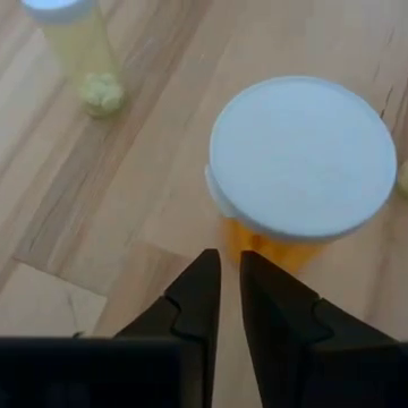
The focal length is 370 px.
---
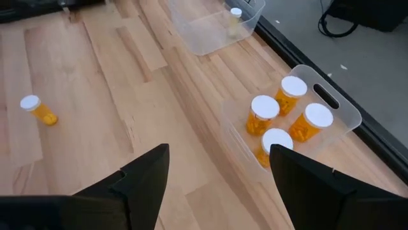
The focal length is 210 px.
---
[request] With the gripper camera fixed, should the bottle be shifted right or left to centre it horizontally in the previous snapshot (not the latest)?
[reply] right
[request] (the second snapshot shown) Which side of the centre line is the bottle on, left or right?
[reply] left
